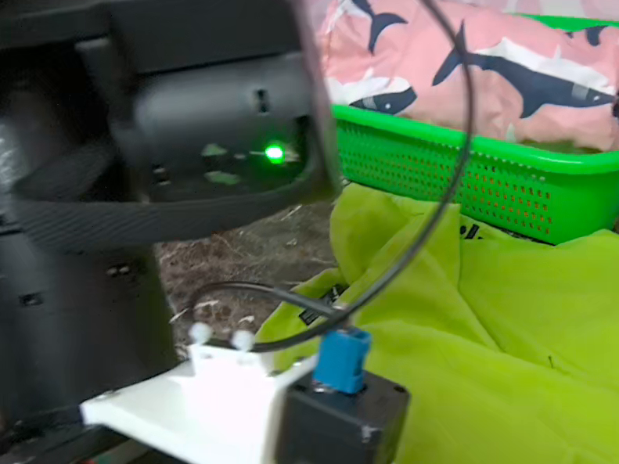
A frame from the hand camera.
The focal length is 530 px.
(1) What depth would a depth sensor at the camera report for point 178,443? A rough figure will do.
Solution: roughly 15 centimeters
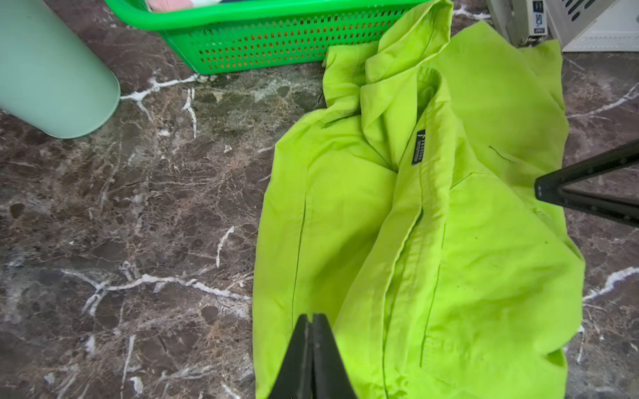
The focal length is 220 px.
(2) What depth would a depth sensor at the camera report for point 522,242? A rough figure will do.
Solution: roughly 17 centimeters
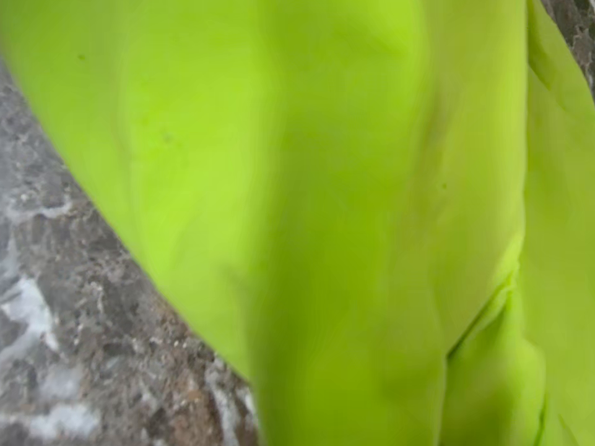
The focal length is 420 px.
(3) What depth would a depth sensor at the camera report for point 168,349? A rough figure will do.
Solution: roughly 14 centimeters
